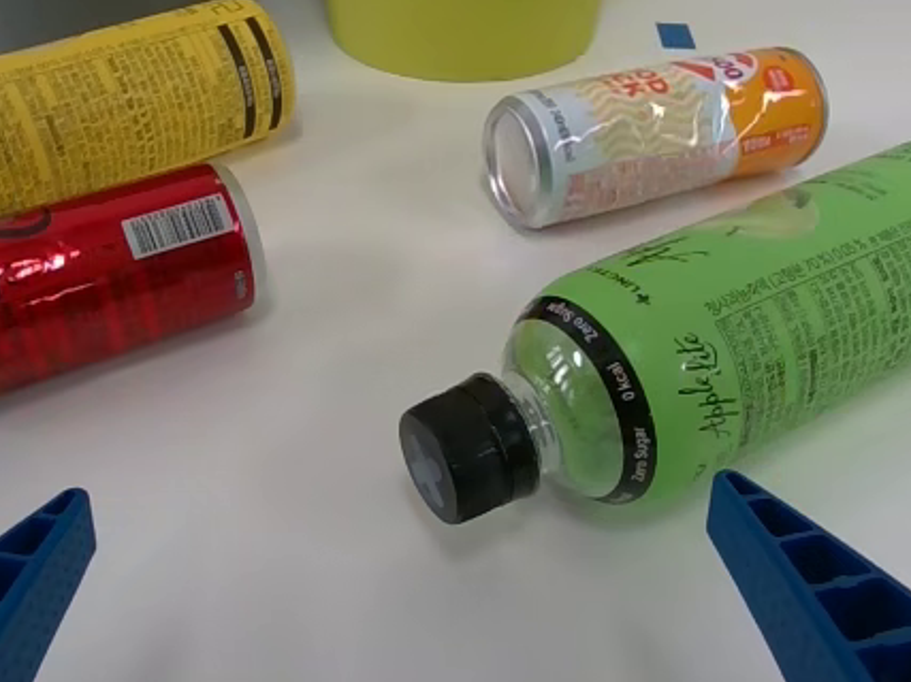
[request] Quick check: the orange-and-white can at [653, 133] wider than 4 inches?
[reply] no
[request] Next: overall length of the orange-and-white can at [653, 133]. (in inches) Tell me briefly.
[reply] Roughly 5.5 inches at its longest.
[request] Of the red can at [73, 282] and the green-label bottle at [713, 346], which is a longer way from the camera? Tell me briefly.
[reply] My answer is the red can.
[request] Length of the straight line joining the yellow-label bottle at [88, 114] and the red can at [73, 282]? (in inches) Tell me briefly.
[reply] Roughly 4.1 inches in a straight line.
